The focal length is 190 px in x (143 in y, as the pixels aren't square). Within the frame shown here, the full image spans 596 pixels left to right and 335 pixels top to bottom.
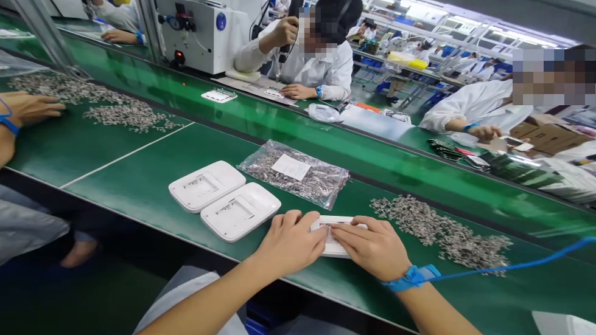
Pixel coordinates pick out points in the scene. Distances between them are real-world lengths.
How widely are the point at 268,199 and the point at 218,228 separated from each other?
0.11 metres

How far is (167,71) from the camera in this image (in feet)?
2.65

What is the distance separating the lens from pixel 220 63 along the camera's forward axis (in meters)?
0.80

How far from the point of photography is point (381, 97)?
4.14 metres

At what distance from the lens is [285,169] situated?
45.3 cm

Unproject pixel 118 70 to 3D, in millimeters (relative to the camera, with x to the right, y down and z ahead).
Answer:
(-1082, -779, 1098)

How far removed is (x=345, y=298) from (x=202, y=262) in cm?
32.7

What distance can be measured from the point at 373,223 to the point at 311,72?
1.02 meters

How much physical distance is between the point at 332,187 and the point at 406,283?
25.6 cm

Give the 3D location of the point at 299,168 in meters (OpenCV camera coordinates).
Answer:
(0.002, 0.004, 0.470)

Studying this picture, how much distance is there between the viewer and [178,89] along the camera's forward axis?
0.89 metres

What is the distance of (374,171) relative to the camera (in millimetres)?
1401

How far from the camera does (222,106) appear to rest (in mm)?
1003

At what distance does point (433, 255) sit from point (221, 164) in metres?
0.52

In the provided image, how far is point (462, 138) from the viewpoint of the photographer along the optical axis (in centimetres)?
113.8

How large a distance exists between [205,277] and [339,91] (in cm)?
111.9

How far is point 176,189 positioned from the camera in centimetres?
33.8

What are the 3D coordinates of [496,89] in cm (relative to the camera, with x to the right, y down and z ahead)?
(92.8, -48.1, 102.9)
